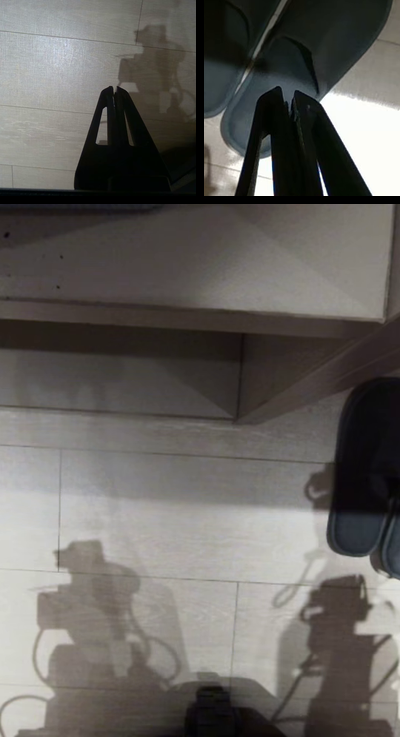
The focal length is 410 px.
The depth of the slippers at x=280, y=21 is 0.468 meters.
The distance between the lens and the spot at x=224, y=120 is 0.483 meters.
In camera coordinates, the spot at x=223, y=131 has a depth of 0.484 meters.
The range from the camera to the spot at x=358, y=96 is 0.502 meters.
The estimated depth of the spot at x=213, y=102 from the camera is 0.475 meters.
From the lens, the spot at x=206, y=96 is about 0.473 meters away.
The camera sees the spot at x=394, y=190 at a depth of 0.509 meters.
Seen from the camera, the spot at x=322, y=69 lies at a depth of 0.459 meters.
